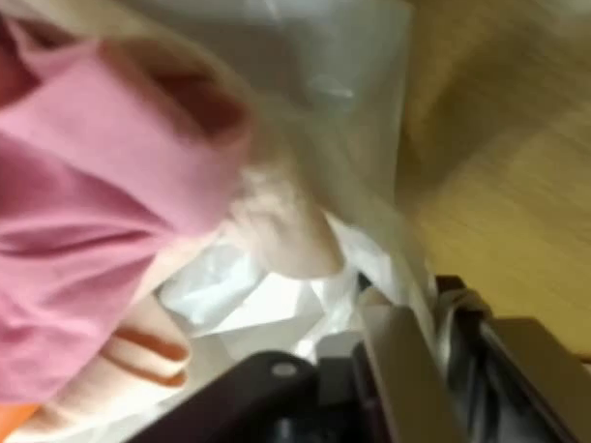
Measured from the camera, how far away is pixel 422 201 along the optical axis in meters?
0.20

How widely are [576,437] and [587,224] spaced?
0.298 feet

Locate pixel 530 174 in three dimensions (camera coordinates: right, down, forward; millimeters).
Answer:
(56, -11, 170)

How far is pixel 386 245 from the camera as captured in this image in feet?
0.46

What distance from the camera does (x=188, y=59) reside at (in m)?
0.12

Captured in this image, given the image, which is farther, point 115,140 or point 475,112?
point 475,112

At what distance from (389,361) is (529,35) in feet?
0.22

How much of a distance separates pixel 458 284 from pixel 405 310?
0.108 feet

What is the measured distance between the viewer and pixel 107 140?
0.12 meters

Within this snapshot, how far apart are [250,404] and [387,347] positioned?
0.03 metres

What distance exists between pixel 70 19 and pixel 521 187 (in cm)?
11.2

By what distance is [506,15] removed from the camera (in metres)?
0.14

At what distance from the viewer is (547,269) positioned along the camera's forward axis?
0.653 ft

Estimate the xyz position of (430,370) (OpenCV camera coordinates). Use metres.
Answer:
(0.022, 0.024, 0.114)

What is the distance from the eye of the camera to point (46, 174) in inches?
4.78

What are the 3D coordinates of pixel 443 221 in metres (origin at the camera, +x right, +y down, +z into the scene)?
(0.042, 0.000, 0.201)

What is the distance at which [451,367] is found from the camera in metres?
0.15

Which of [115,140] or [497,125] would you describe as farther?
[497,125]

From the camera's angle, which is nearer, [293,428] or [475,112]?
[293,428]

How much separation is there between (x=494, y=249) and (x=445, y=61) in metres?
0.07

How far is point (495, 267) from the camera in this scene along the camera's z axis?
21.0 cm
